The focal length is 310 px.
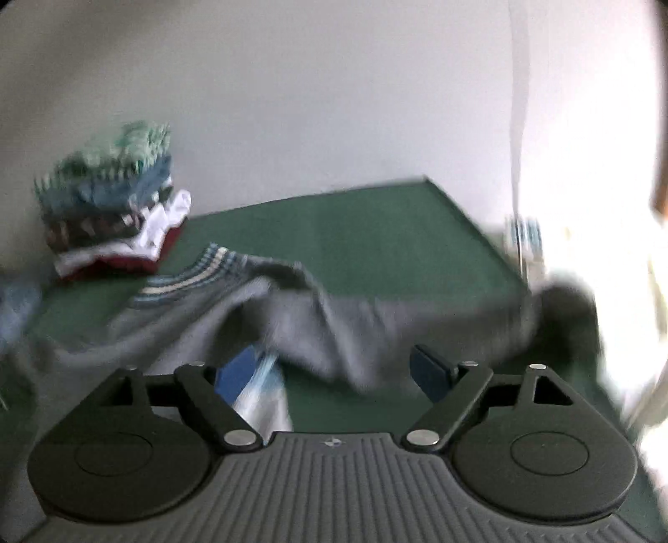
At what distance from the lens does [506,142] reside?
1.811 ft

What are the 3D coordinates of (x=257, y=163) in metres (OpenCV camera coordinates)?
(-0.150, -0.208, 0.555)

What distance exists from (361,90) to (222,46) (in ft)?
0.88

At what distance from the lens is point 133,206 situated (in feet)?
1.22

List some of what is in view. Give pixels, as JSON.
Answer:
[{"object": "striped hem", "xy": [187, 280]}]

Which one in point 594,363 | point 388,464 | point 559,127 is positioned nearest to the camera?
point 388,464

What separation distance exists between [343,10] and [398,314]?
0.51 metres

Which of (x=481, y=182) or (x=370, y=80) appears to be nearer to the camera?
(x=370, y=80)

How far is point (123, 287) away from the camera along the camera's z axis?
0.41 metres

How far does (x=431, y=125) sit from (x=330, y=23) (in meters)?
0.27

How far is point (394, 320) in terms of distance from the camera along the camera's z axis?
27.4 centimetres

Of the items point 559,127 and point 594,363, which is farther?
point 559,127

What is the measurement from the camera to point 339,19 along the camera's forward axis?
0.41 m

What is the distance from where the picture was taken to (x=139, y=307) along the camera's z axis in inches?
13.26

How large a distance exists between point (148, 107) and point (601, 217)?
3.648ft

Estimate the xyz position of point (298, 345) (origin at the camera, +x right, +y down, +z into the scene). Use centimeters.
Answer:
(-3.2, 6.1, 25.7)

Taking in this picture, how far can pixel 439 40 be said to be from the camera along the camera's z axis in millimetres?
437

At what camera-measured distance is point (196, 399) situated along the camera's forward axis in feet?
0.23
